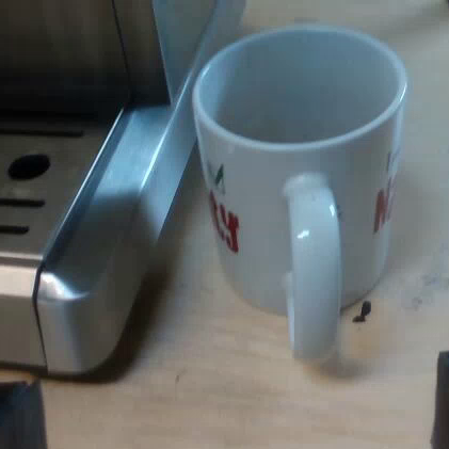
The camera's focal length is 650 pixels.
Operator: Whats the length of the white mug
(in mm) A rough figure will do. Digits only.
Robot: 124
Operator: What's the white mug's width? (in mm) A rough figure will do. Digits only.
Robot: 76
